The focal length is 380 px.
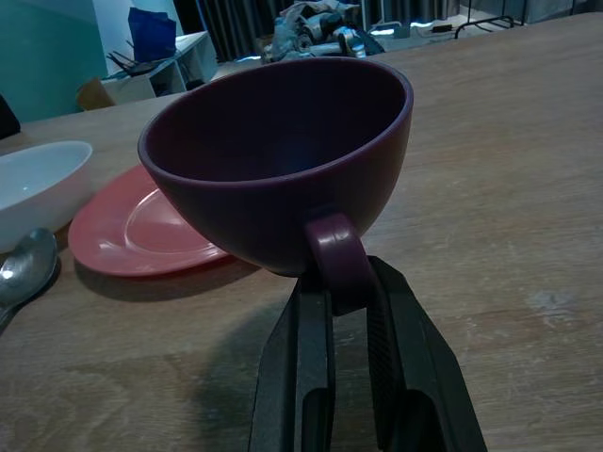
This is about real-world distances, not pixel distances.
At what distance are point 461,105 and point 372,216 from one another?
1.011 ft

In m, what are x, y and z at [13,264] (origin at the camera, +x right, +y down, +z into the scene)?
(-0.200, 0.028, 0.261)

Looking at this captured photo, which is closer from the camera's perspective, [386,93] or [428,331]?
[428,331]

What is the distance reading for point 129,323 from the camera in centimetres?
21.0

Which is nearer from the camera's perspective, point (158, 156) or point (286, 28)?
point (158, 156)

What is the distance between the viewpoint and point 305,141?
16.0cm

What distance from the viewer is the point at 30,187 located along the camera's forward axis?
0.359m

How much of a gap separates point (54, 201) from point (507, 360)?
313 millimetres

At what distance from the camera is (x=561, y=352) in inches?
5.66

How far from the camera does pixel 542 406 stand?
0.427 ft

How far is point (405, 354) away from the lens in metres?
0.071

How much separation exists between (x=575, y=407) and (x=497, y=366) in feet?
0.082

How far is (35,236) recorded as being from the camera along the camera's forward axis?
279 mm

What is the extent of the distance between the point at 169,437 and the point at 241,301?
0.073m

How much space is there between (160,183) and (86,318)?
16.5cm

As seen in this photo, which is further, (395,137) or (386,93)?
(386,93)

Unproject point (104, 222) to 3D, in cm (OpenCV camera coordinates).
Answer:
(-15.2, -0.1, 29.0)

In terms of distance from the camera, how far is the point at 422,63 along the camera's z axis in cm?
51.3

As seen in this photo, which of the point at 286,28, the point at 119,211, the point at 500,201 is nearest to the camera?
the point at 500,201

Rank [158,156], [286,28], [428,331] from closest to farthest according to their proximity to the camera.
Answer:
[428,331] < [158,156] < [286,28]

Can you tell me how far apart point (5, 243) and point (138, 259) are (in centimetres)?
12.5

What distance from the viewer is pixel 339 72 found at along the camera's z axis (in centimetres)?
14.2

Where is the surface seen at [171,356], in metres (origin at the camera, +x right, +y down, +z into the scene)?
(-0.064, 0.065, 0.186)
